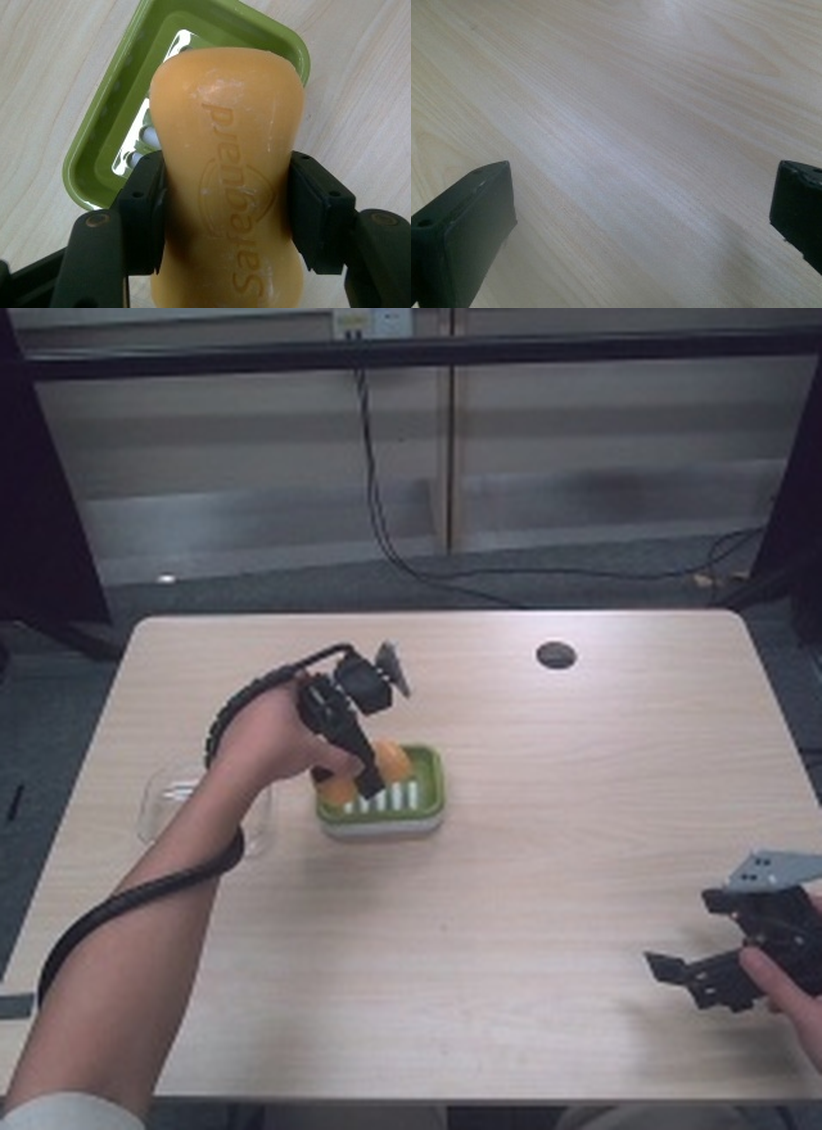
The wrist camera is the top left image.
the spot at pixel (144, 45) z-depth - 14.5 centimetres
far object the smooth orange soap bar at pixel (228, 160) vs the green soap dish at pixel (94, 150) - the green soap dish
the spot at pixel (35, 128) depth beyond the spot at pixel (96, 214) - 9.7 centimetres
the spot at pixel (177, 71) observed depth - 8.1 centimetres
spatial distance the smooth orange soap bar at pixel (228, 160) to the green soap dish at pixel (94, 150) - 9.5 centimetres
